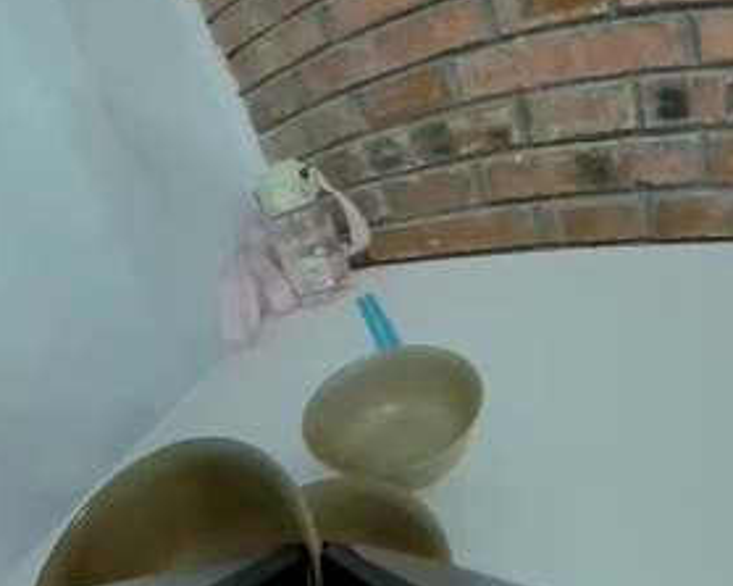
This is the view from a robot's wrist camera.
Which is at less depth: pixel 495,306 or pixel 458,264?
Pixel 495,306
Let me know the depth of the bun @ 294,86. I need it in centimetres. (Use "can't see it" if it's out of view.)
can't see it
